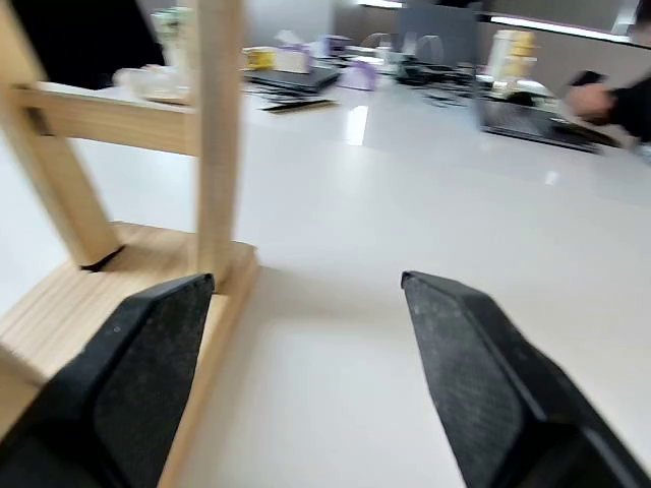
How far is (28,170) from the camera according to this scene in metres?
0.183

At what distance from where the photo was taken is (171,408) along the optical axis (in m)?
0.073

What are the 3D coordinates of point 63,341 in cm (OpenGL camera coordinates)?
(-15.2, -4.7, -18.3)

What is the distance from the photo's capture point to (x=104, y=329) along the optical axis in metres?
0.062

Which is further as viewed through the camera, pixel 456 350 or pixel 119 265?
pixel 119 265

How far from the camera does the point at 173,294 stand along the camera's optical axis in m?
0.076

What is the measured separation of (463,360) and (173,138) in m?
0.177

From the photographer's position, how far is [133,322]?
0.063 m

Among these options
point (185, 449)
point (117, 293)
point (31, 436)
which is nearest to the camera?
point (31, 436)

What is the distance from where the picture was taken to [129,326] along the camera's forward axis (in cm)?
6.2

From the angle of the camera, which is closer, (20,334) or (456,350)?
(456,350)

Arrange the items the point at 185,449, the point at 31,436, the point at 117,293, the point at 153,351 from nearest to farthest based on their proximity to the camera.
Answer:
the point at 31,436, the point at 153,351, the point at 185,449, the point at 117,293

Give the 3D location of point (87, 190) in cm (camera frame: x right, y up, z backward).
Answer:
(-15.9, 4.9, -21.2)

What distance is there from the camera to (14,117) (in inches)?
6.55

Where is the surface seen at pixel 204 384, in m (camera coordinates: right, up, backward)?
(-0.064, -0.069, -0.173)

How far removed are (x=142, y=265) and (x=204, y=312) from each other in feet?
0.554

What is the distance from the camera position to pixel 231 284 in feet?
0.712

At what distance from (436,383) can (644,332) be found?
0.305m

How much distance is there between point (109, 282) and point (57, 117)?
0.351 feet

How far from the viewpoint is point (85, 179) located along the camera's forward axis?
20.9 centimetres

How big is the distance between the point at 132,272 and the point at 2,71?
5.26 inches

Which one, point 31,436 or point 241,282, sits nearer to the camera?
point 31,436

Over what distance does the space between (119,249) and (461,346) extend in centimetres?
26.1
